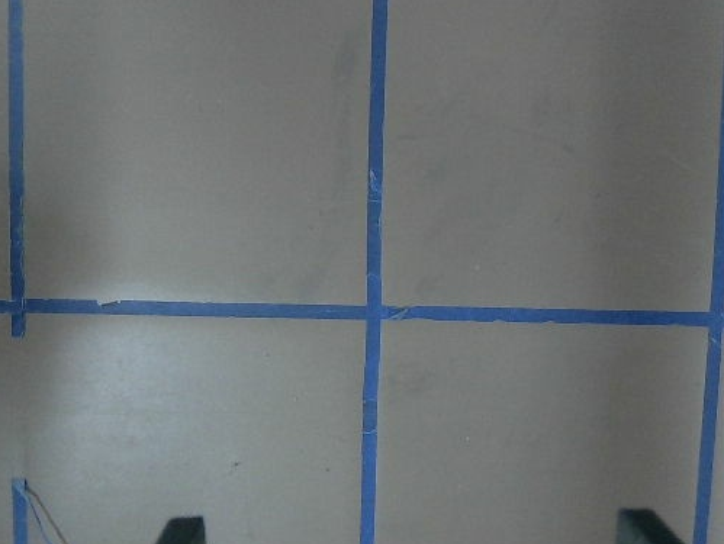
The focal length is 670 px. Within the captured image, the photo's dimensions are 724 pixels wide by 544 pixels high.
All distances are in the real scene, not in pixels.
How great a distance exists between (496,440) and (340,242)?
0.583 feet

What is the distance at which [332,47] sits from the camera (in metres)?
0.457

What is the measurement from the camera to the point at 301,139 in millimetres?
460

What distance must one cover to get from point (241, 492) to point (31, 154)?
0.903ft

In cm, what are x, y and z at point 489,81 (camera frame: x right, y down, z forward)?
(8.6, -12.8, 45.9)

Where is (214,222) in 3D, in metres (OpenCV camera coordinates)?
(-0.102, -0.034, 0.464)

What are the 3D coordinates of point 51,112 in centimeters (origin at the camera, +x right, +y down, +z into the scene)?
(-21.0, -10.8, 45.7)

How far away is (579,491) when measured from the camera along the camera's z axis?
1.569 ft

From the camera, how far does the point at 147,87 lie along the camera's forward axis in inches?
17.99

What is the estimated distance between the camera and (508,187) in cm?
46.4

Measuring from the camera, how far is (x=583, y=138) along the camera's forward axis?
46.2cm

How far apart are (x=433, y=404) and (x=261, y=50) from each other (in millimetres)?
269

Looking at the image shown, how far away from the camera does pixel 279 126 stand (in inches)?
18.10

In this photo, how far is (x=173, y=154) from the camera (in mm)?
460

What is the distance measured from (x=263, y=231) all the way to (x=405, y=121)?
12.3 centimetres

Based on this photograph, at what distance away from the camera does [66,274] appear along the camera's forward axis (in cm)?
46.5

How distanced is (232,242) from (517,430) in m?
0.238

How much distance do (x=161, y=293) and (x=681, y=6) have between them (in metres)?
0.403
